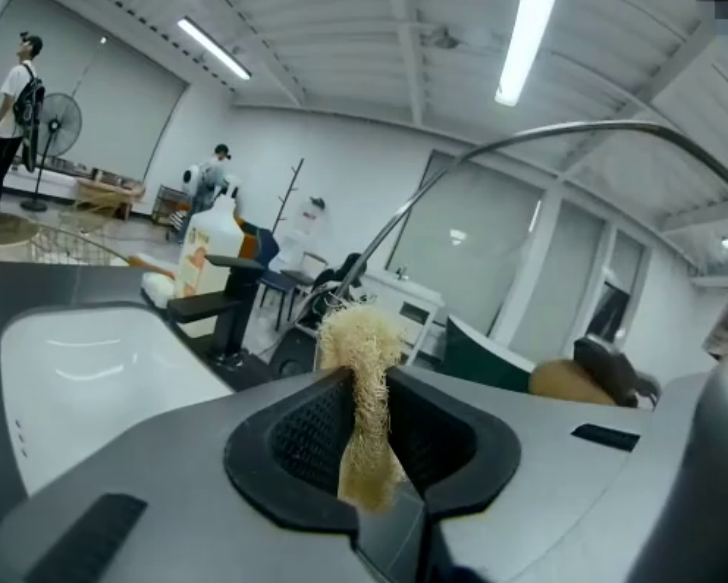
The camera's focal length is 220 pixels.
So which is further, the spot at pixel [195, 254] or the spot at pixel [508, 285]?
The spot at pixel [508, 285]
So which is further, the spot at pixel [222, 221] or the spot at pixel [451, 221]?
The spot at pixel [451, 221]
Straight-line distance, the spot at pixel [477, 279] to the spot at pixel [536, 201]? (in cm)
Around 135 cm
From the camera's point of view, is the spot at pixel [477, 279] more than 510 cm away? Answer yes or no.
No
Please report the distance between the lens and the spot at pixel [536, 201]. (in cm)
Around 237 cm
